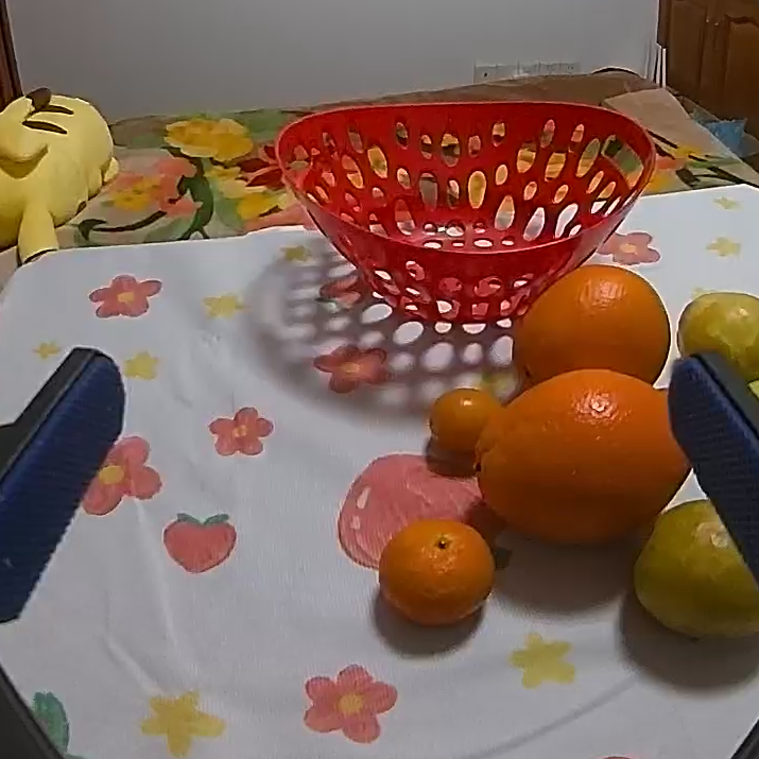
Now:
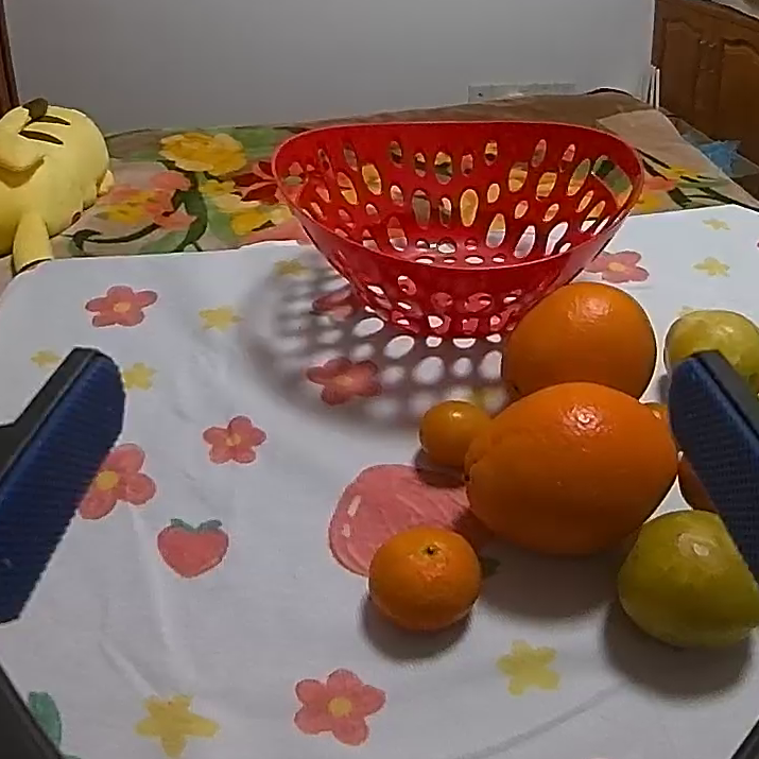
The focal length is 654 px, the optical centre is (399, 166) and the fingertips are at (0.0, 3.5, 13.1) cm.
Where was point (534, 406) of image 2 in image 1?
[546, 393]
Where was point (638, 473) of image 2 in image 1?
[654, 460]
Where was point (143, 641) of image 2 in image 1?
[145, 635]
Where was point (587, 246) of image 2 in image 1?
[598, 228]
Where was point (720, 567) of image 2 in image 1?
[739, 557]
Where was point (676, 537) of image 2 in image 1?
[694, 527]
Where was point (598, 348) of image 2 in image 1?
[610, 332]
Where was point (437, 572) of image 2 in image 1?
[448, 565]
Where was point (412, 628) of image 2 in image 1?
[424, 622]
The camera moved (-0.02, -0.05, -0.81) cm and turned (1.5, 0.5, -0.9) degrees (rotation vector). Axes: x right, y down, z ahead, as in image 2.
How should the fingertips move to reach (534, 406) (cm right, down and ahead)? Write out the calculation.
Match in image 1: (546, 393)
Lens distortion: too large to triangulate
Depth by eye ~ 25.9 cm
Right of the camera ~ 5.7 cm
Down from the camera ~ 10.1 cm
From the fingertips = (right, down, depth) - fingertips = (5.7, 10.1, 25.9) - (0.0, 3.5, 13.1) = (5.7, 6.6, 12.8) cm
Between the fingers? no
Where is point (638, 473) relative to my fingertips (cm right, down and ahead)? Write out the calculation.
Match in image 1: (654, 460)
Lens distortion: too large to triangulate
Depth by eye ~ 23.0 cm
Right of the camera ~ 9.6 cm
Down from the camera ~ 12.4 cm
From the fingertips = (right, down, depth) - fingertips = (9.6, 12.4, 23.0) - (0.0, 3.5, 13.1) = (9.6, 8.9, 9.9) cm
Between the fingers? no
